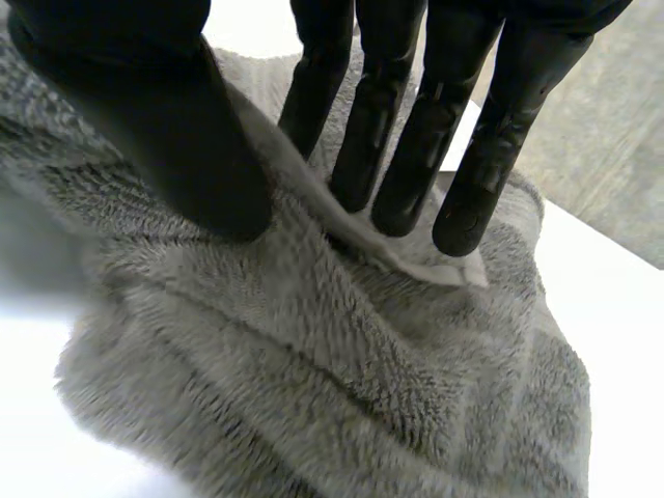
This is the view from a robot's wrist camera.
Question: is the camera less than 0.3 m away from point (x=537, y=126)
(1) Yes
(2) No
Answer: 2

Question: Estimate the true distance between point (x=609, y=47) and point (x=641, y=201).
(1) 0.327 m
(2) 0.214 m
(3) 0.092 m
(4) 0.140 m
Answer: 2

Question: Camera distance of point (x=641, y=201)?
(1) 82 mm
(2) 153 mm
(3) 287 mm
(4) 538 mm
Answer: 4

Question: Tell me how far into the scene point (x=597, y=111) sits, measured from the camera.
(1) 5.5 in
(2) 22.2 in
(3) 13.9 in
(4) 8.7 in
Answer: 2

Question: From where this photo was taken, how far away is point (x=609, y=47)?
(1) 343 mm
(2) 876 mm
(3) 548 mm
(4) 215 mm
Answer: 3

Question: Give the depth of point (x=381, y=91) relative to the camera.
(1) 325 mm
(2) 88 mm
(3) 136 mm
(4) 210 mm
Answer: 3

